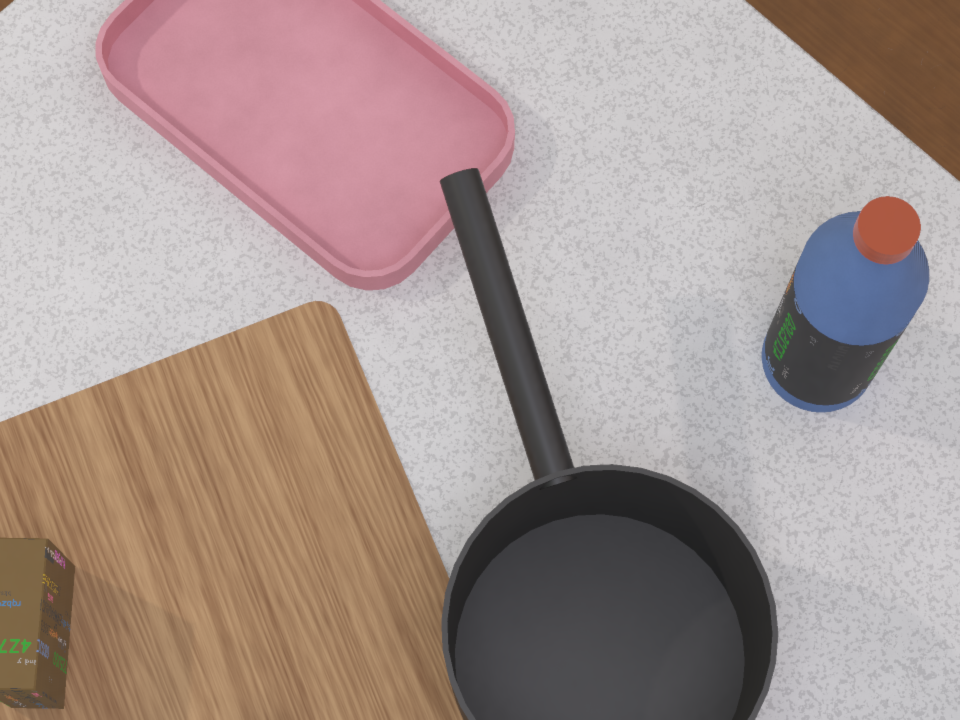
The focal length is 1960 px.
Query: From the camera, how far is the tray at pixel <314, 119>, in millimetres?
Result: 1177
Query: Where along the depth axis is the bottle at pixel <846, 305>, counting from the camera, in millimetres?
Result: 976
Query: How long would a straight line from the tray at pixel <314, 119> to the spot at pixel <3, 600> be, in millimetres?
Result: 346
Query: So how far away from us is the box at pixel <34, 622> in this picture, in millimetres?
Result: 1014
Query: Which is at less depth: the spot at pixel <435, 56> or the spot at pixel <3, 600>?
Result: spot at pixel <3, 600>
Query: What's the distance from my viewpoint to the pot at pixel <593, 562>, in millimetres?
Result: 1093
